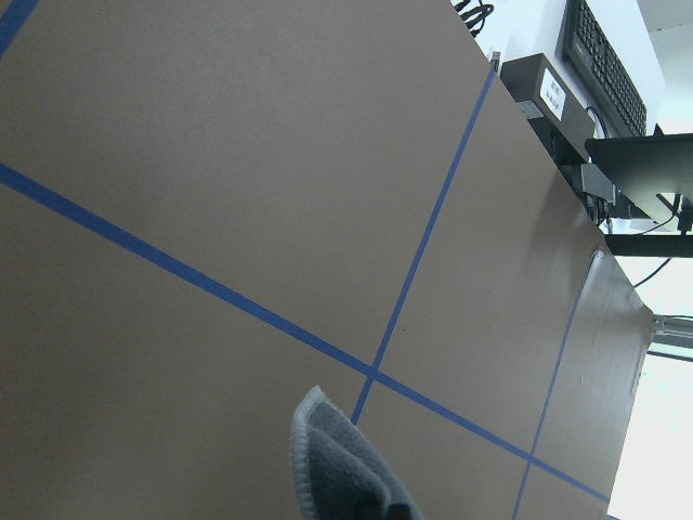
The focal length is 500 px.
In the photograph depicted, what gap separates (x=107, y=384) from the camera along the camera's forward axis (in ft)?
1.109

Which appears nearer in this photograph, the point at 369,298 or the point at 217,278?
the point at 217,278

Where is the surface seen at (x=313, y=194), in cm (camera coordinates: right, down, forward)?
(-3.0, -6.1, 44.7)

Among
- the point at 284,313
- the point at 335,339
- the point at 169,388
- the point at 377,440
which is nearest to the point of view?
the point at 169,388

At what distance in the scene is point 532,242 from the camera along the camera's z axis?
0.722 meters

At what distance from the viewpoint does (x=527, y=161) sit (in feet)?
2.293

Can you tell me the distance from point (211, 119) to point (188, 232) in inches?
3.39

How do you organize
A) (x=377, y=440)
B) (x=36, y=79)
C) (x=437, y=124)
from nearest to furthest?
(x=36, y=79), (x=377, y=440), (x=437, y=124)

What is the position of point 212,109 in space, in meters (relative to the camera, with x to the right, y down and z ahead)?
(-0.100, -0.114, 0.377)

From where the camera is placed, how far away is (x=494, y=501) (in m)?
0.700

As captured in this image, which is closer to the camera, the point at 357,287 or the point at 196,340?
the point at 196,340

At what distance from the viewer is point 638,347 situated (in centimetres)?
107.1

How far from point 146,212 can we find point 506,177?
18.77 inches

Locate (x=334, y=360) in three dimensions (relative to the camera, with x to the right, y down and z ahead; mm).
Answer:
(-12, 92, 477)

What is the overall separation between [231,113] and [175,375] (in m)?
0.202

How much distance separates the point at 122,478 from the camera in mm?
349

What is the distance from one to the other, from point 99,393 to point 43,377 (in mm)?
36

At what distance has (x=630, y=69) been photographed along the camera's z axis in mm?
1211

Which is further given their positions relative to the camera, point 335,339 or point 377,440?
point 377,440

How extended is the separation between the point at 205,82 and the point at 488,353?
0.485m

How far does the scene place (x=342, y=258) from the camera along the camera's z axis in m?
0.476

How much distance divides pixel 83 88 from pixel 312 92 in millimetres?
187

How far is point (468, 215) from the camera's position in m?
0.610
